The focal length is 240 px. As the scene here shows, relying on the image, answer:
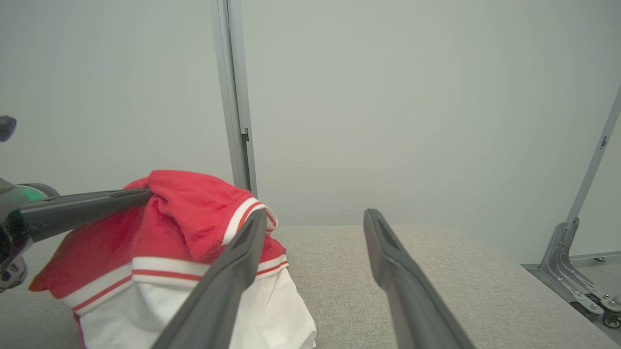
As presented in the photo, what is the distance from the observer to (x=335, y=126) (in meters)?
0.646

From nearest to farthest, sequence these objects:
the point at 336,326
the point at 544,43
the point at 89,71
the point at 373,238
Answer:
the point at 373,238
the point at 336,326
the point at 544,43
the point at 89,71

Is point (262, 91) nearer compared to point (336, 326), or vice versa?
point (336, 326)

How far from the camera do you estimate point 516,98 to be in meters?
0.589

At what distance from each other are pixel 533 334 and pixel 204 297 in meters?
0.320

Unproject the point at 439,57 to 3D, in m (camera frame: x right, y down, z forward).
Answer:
(0.313, -0.331, 0.574)

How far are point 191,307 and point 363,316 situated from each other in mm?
223

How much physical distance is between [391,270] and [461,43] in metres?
0.699

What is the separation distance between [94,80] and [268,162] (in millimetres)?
497

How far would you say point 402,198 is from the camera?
2.349 ft

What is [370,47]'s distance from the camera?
22.64 inches

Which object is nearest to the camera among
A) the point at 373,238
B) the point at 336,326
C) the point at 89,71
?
the point at 373,238

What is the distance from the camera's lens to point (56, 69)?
59.0 centimetres

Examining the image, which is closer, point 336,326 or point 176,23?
point 336,326

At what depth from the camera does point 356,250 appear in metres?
0.359

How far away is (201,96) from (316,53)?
31.8 centimetres

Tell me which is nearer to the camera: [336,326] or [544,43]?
[336,326]

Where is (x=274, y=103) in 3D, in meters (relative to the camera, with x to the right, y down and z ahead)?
(-0.094, -0.238, 0.627)

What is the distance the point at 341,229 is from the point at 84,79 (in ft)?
2.506

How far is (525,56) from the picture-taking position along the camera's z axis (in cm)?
54.9

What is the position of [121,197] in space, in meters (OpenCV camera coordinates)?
(-0.139, 0.003, 0.174)

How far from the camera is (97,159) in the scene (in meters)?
0.678

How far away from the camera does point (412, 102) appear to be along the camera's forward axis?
61.7cm
